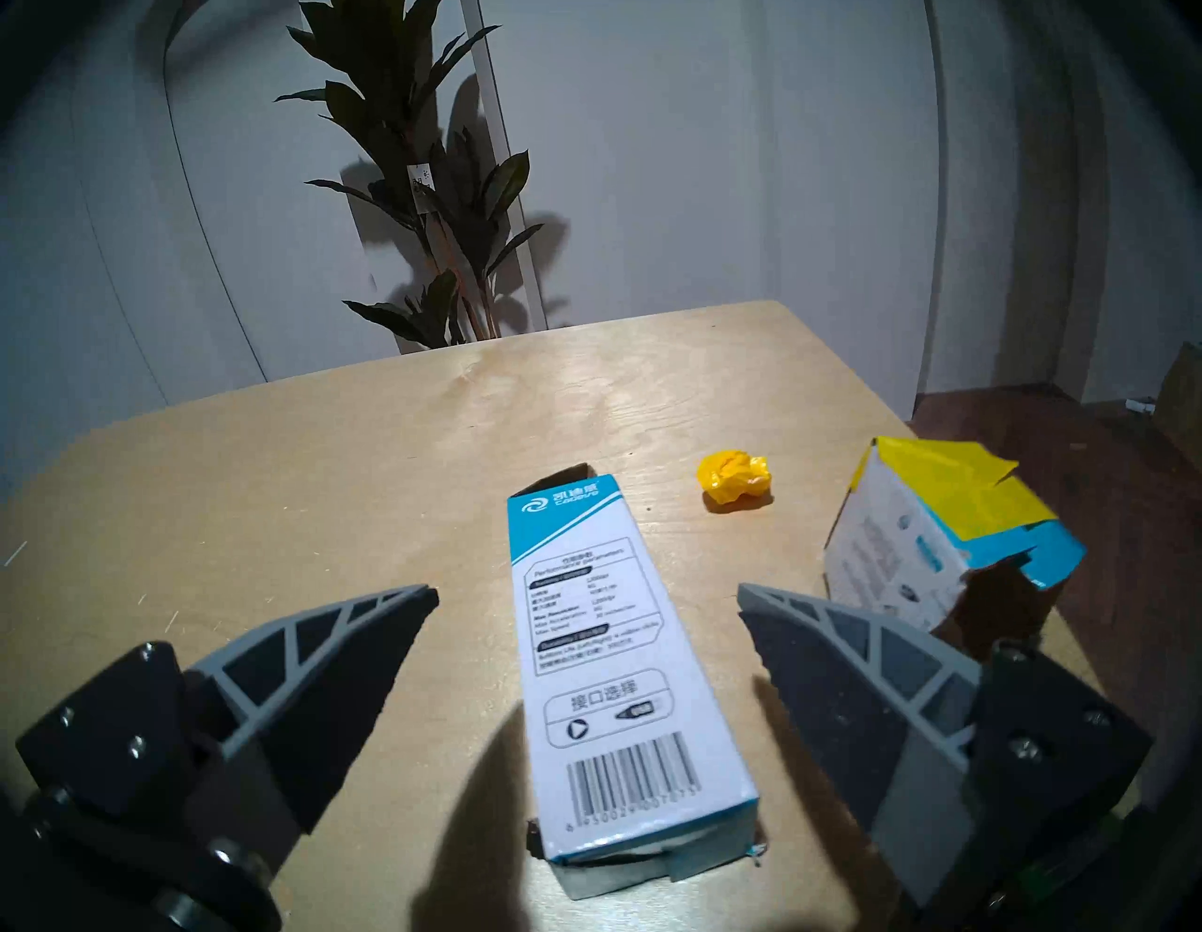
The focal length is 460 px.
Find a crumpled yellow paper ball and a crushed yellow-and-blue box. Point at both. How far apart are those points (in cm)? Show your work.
Crumpled yellow paper ball: at (735, 485), depth ≈ 21.0 cm
Crushed yellow-and-blue box: at (942, 540), depth ≈ 10.5 cm
Offset across the image ≈ 2.4 cm
Depth offset = 21.0 - 10.5 = 10.5 cm
Straight-line distance = √(offset across the image² + depth offset²) = √(2.4² + 10.5²) = 10.8 cm
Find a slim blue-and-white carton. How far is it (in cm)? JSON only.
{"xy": [605, 664], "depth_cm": 11.3}
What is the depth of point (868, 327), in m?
1.40
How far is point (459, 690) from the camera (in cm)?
16.4
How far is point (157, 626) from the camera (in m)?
0.21
